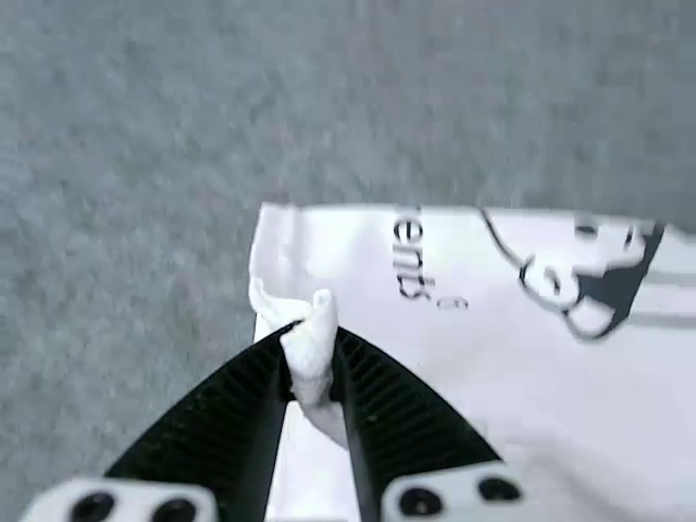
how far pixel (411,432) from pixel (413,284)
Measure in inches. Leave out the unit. 5.2
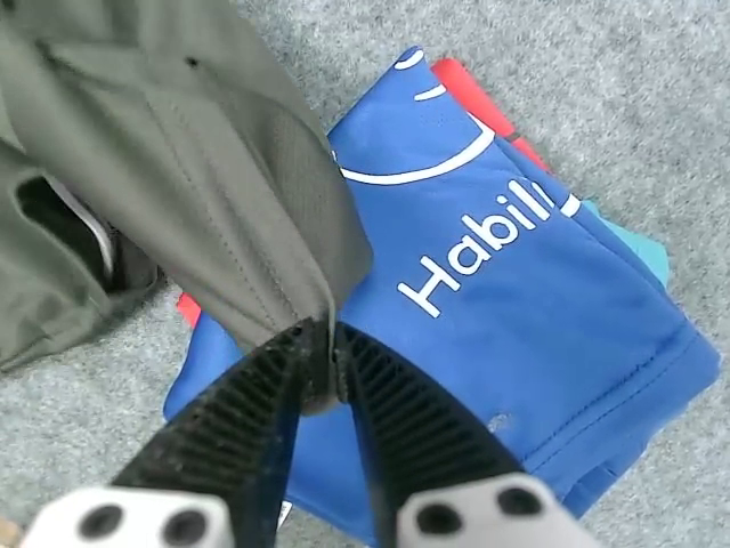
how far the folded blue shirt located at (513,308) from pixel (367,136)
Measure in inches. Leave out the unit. 3.3
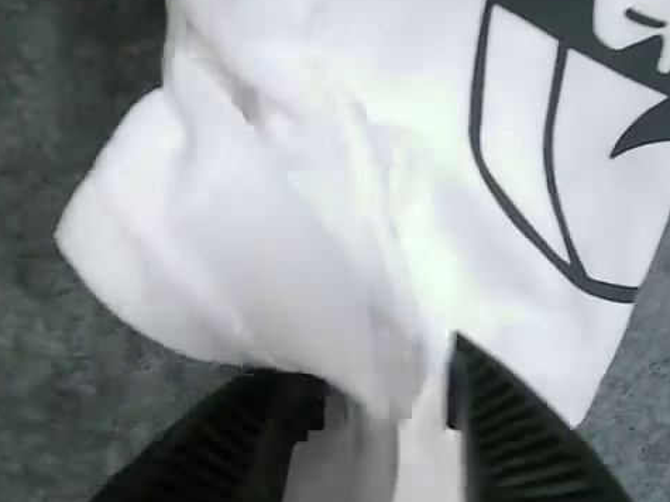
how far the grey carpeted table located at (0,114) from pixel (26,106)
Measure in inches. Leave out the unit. 0.2
